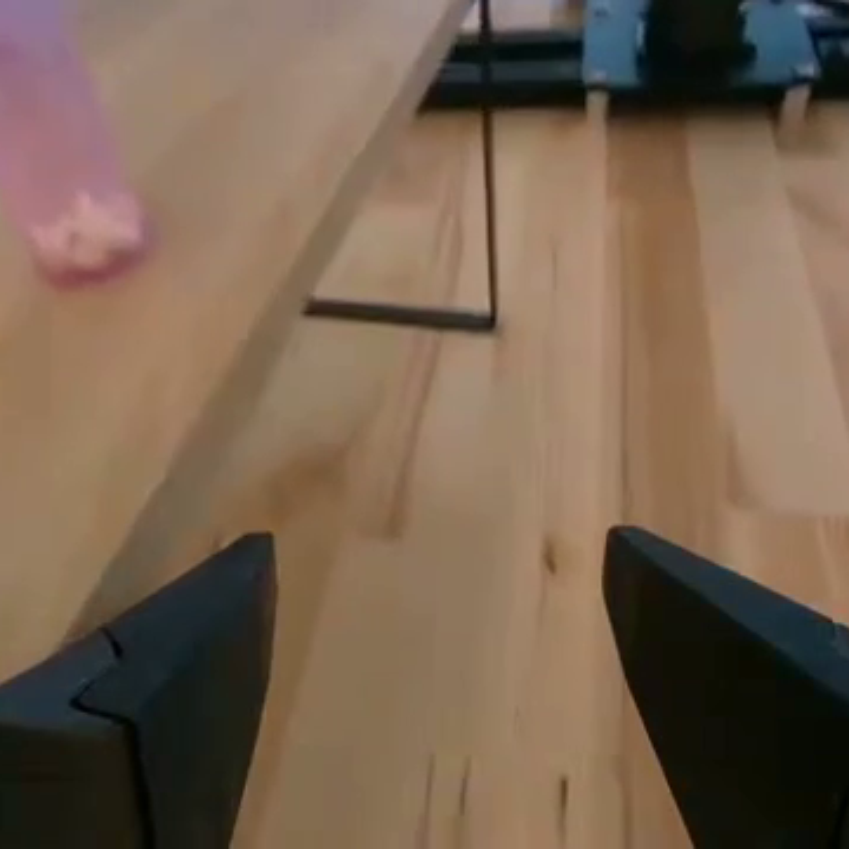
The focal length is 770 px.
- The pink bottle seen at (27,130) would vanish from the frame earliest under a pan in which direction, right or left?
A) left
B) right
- B
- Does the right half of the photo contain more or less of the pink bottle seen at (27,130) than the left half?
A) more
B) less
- B
